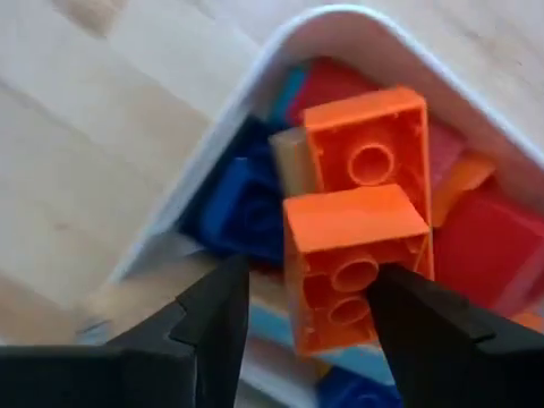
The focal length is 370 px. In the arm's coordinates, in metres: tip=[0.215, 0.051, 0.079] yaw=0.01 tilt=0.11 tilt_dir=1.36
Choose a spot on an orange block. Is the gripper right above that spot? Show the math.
Orange block: at (348, 266)
Where the gripper would land: (311, 269)
Gap right in the picture: about 0.007 m
Gap up in the picture: about 0.007 m
Picture right, in the arm's axes = (cos(yaw), sin(yaw)) = (cos(0.01), sin(0.01)) = (1.000, 0.010)
Picture up, in the arm's axes = (-sin(yaw), cos(yaw)) = (-0.010, 1.000)
Move = gap right * picture right + gap up * picture up = 0.007 * (1.000, 0.010) + 0.007 * (-0.010, 1.000) = (0.007, 0.007) m
New position = tip + move = (0.215, 0.051) + (0.007, 0.007) = (0.222, 0.058) m
Length of the move = sqrt(0.007^2 + 0.007^2) = 0.010 m
Lined up (within 0.02 m)? 0.010 < 0.02, so yes
